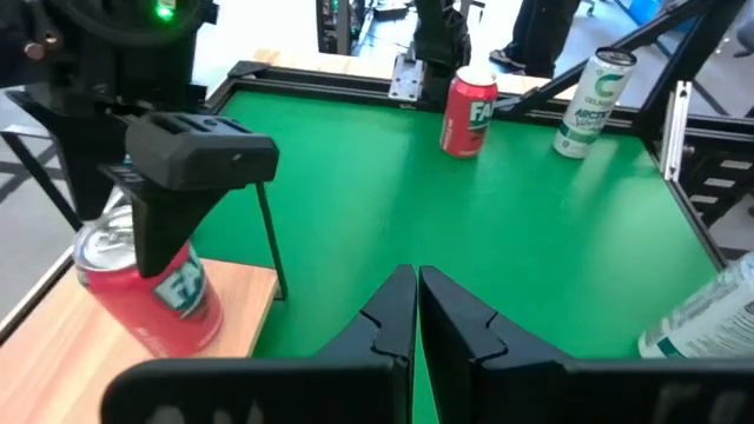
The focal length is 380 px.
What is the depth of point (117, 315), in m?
0.246
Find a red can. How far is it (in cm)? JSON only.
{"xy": [473, 95], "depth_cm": 50.8}
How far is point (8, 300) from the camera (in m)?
1.253
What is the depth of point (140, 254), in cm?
19.9
